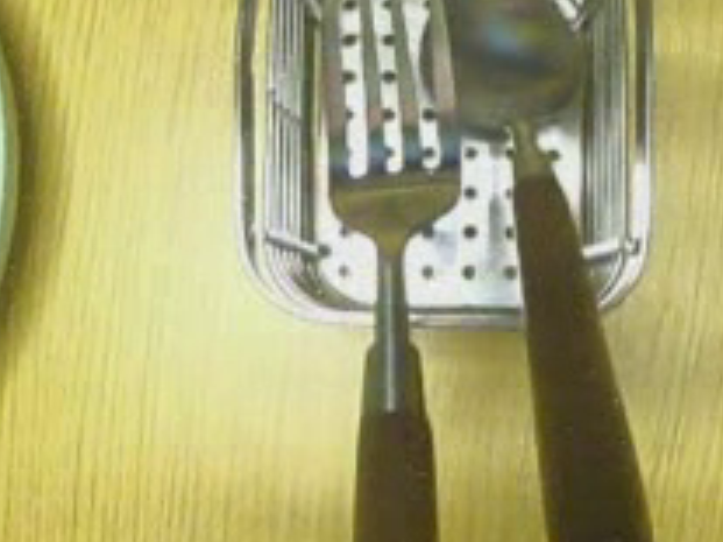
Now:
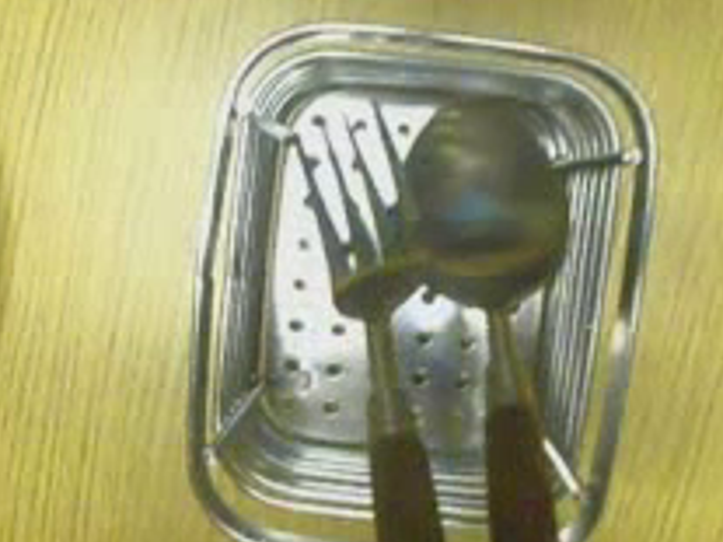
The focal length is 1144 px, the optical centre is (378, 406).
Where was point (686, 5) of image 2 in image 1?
out of view
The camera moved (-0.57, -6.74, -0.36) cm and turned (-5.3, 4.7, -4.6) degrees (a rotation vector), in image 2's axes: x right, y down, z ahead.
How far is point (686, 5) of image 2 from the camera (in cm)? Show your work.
Match in image 1: out of view, so can't triangulate
Estimated depth: about 28.4 cm
